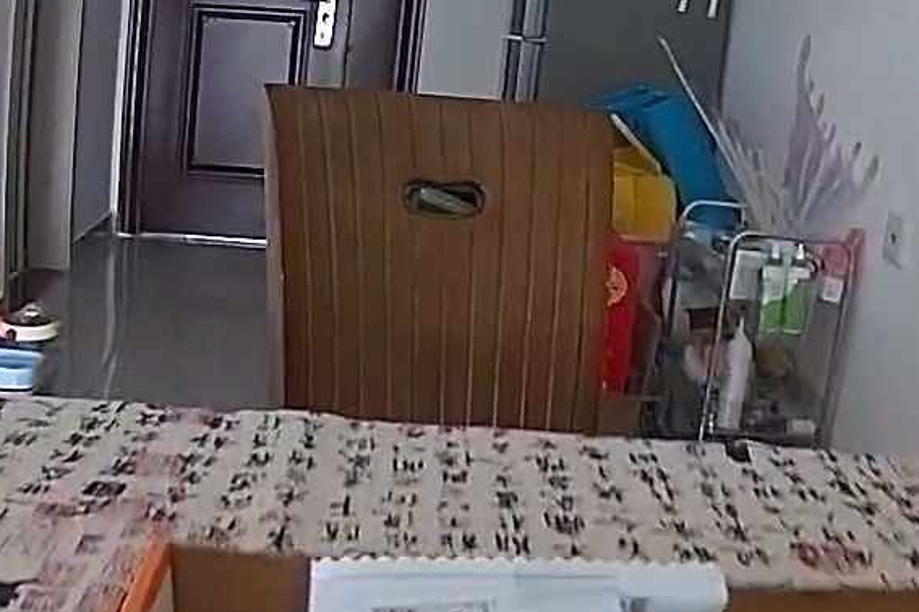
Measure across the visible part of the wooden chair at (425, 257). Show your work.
Physical size ≈ 37.9 cm
Edge pixels: (269, 250), (606, 267)
Size in the image = √((606 − 269)² + (267 − 250)²) = 337 px
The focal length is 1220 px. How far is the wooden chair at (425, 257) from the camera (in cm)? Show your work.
Depth = focal length × physical size / size in the image = 1220 × 37.9 / 337 = 137.2 cm
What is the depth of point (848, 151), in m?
2.29
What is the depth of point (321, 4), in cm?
468.5
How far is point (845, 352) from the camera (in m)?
2.27
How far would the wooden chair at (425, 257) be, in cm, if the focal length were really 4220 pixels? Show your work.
Depth = focal length × physical size / size in the image = 4220 × 37.9 / 337 = 474.6 cm
